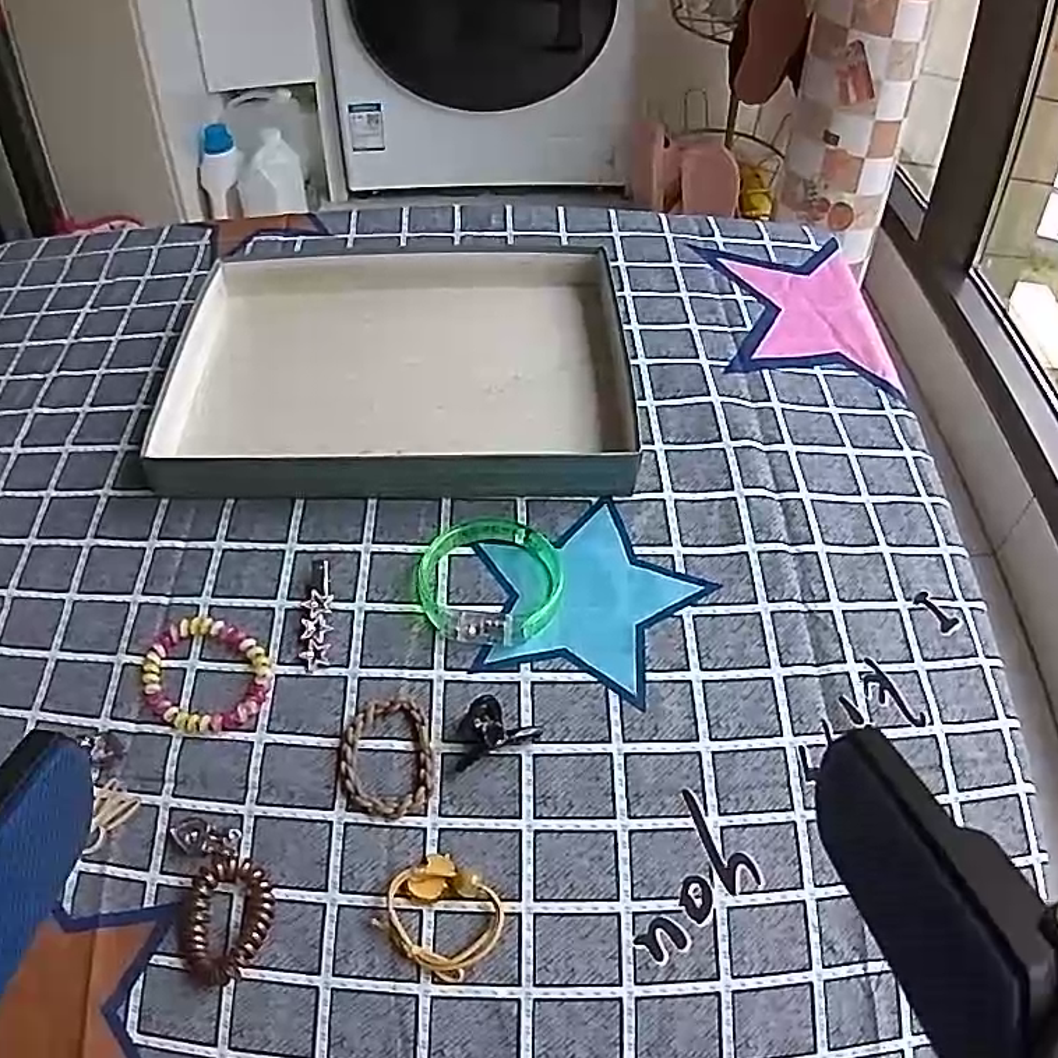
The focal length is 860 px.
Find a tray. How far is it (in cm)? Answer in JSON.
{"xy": [415, 370], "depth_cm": 56.7}
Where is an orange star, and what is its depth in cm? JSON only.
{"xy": [57, 1019], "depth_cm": 30.6}
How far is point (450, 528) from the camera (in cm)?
48.0
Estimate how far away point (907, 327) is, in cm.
136.7
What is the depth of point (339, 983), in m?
0.32
